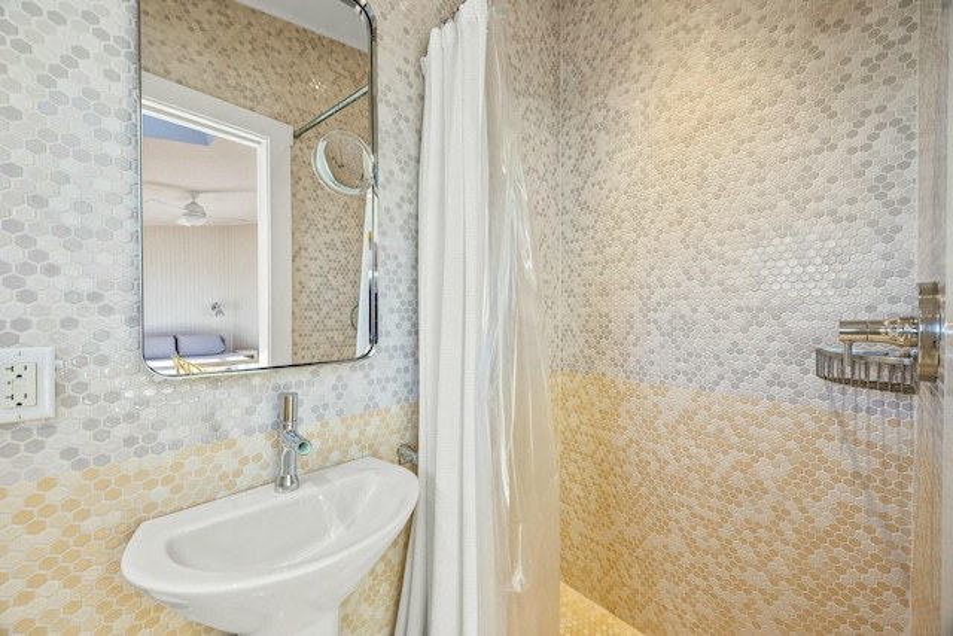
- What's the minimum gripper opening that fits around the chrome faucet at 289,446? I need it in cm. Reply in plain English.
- Something like 5.1 centimeters.
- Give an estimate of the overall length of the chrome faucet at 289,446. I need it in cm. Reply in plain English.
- Probably 16.0 centimeters.
